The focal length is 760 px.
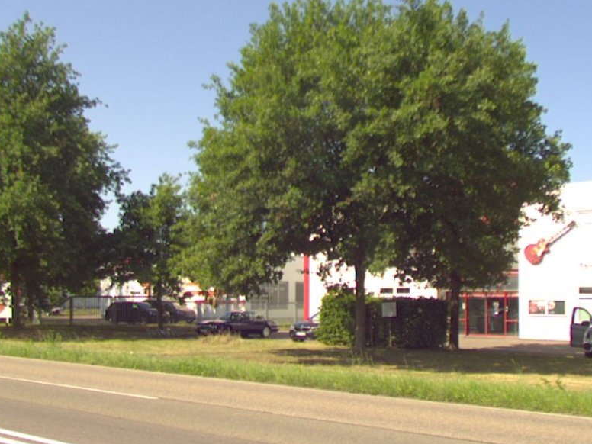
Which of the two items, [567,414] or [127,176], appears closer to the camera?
[567,414]

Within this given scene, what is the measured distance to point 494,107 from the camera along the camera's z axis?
17516mm

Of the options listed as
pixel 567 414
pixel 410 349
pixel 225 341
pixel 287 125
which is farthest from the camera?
pixel 225 341

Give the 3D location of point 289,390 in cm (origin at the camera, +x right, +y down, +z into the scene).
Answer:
(-11, 277, 1270)

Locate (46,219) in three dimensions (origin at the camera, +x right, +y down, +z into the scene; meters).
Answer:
(-10.59, -0.12, 31.86)

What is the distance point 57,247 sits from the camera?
32983mm

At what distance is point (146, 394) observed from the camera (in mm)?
11536

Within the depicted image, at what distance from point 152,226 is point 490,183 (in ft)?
59.8

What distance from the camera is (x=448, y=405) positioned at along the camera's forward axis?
1113 centimetres

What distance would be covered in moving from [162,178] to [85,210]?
429 cm

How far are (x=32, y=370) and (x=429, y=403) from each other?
8679 millimetres

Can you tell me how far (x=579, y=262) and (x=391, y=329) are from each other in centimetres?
1420

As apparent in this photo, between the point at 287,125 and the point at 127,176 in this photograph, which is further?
the point at 127,176

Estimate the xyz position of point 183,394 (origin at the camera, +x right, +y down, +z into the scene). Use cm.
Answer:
(-173, 257, 1146)

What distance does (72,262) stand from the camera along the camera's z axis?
114ft

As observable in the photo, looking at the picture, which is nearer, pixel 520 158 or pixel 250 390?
pixel 250 390

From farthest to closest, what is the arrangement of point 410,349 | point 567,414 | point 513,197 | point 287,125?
1. point 410,349
2. point 513,197
3. point 287,125
4. point 567,414

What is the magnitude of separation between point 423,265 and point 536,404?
14726 millimetres

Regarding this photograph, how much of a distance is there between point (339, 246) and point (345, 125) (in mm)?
5482

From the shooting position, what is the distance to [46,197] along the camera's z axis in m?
31.6

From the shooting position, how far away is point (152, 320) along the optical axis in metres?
40.9

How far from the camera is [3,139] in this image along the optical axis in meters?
32.6

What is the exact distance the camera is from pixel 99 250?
37.3 meters
